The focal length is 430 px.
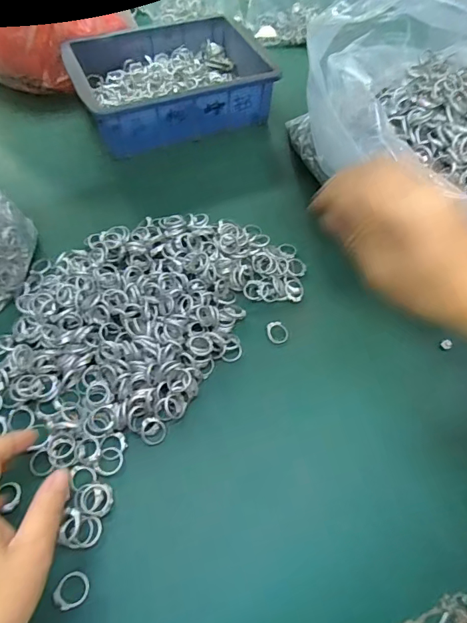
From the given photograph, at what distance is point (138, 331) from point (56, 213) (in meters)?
0.214

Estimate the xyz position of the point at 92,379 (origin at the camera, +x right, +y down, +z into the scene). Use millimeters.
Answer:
(-120, 58, 365)

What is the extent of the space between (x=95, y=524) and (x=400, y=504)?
0.235 m

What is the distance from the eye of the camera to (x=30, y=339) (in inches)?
14.66

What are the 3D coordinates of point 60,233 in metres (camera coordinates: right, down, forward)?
(-0.193, -0.088, 0.477)

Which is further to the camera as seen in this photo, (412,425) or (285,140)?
(285,140)

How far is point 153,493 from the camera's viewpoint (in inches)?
12.85

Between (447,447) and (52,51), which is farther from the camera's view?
(52,51)

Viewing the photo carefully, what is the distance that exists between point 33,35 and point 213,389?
505mm

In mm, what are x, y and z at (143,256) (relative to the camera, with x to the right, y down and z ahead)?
(-92, -56, 433)

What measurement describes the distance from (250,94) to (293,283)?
27.9 cm

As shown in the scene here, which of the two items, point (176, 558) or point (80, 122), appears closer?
point (176, 558)

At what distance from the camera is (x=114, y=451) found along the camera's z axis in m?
0.336

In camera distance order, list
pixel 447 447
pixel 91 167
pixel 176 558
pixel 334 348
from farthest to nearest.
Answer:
pixel 91 167, pixel 334 348, pixel 447 447, pixel 176 558

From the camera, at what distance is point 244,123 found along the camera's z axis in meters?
0.581

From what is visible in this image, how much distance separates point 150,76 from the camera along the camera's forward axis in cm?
56.4

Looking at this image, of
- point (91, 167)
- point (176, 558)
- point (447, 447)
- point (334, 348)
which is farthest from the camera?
point (91, 167)

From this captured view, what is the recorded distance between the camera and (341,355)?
0.389 m

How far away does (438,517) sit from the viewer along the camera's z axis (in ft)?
1.082

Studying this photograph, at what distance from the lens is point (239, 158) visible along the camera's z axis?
0.568 m

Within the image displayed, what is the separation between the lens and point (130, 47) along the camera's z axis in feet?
1.913

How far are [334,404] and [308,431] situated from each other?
1.32 inches

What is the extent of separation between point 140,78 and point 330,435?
50.8cm
